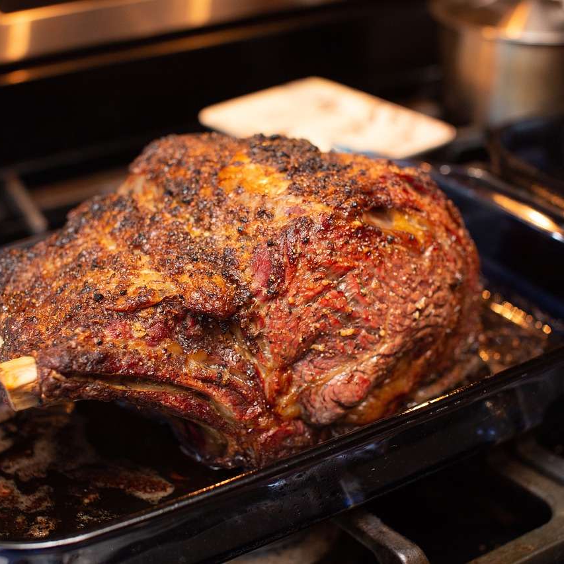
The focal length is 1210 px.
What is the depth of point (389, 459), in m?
0.513
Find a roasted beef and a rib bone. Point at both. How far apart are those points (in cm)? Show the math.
Roasted beef: pixel (239, 295), depth ≈ 53.9 cm
Rib bone: pixel (16, 381), depth ≈ 50.5 cm
Offset in the image plane ≈ 9.9 cm
Depth offset = 53.9 − 50.5 = 3.4 cm
Straight-line distance = √(offset in the image plane² + depth offset²) = √(9.9² + 3.4²) = 10.5 cm
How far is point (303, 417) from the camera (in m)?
0.561
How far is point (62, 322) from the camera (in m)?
0.527
